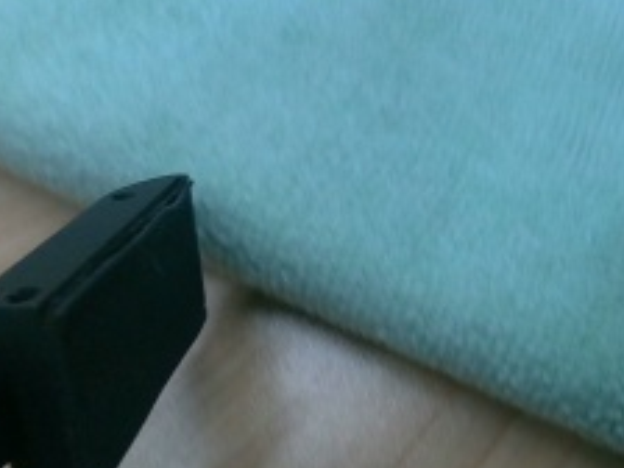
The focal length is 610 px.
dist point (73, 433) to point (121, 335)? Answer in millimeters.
12mm.
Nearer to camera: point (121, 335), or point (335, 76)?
Point (121, 335).
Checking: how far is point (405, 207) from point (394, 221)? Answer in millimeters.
3mm.
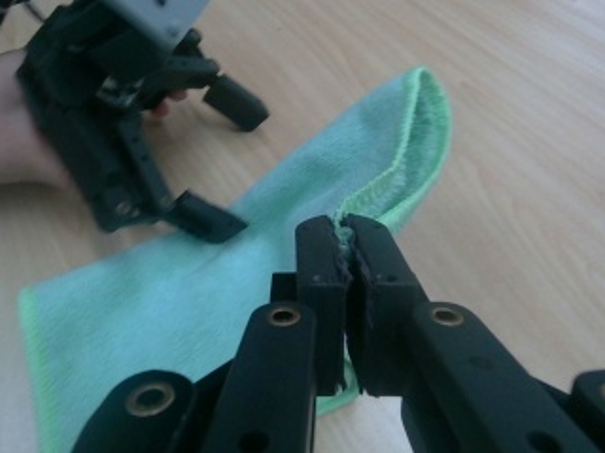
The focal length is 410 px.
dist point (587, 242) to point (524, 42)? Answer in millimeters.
198mm.
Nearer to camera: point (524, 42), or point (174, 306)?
Point (174, 306).
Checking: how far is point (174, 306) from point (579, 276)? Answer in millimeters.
219mm.
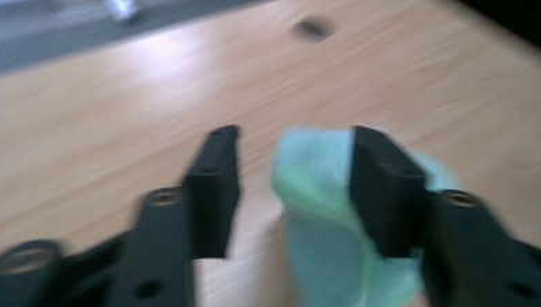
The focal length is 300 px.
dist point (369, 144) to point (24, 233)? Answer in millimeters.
251mm.
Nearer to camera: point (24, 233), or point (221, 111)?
Point (24, 233).
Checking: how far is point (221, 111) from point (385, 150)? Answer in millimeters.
234mm.
